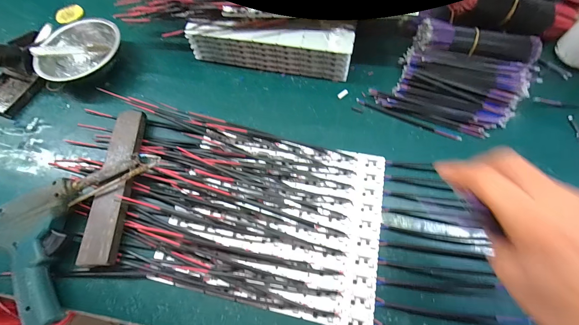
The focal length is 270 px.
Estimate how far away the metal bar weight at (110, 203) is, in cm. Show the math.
Endpoints: (136, 111), (93, 266)
Real span ≈ 20.1 cm
Span in the image = sqrt((136 - 93)^2 + (266 - 111)^2) = 161 px
Depth = focal length * real span / span in the image = 270 * 20.1 / 161 = 33.7 cm
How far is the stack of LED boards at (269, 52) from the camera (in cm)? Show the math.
Endpoints: (190, 47), (352, 54)
Real span ≈ 24.6 cm
Span in the image = sqrt((352 - 190)^2 + (54 - 47)^2) = 162 px
Depth = focal length * real span / span in the image = 270 * 24.6 / 162 = 41.0 cm
